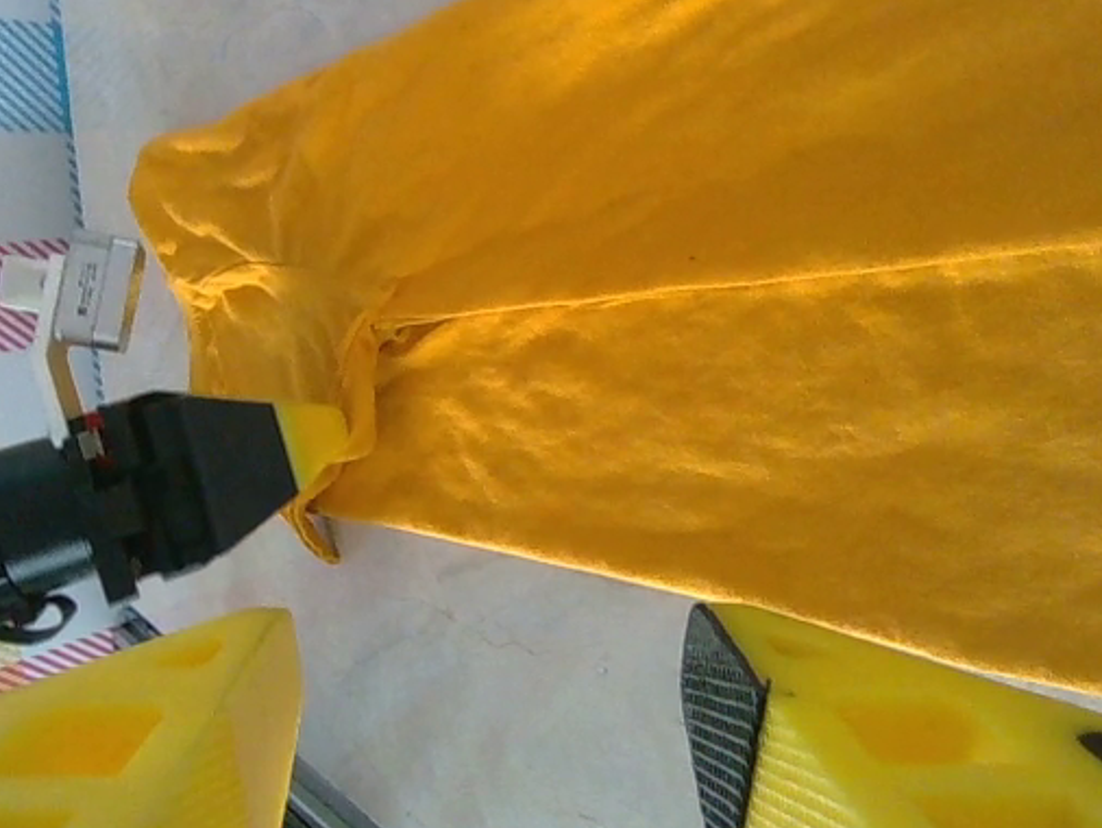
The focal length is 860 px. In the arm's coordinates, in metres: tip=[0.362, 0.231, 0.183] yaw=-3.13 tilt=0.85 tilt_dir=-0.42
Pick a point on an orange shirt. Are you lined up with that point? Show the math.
Orange shirt: pixel (772, 240)
Where the gripper would land if lowered straight down: (986, 399)
Gap right in the picture ≈ -0.056 m
Gap up in the picture ≈ 0.038 m
Picture right, in the arm's axes = (cos(yaw), sin(yaw)) = (cos(-3.13), sin(-3.13)) = (-1.000, -0.012)
Picture up, in the arm's axes = (-sin(yaw), cos(yaw)) = (0.012, -1.000)
Move = gap right × picture right + gap up × picture up = -0.056 × (-1.000, -0.012) + 0.038 × (0.012, -1.000) = (0.056, -0.037) m
Target = tip + move = (0.362, 0.231) + (0.056, -0.037) = (0.418, 0.194) m
Length of the move = √(0.056² + (-0.037)²) = 0.067 m
Lined up (within 0.02 m)? 0.067 ≥ 0.02, so no
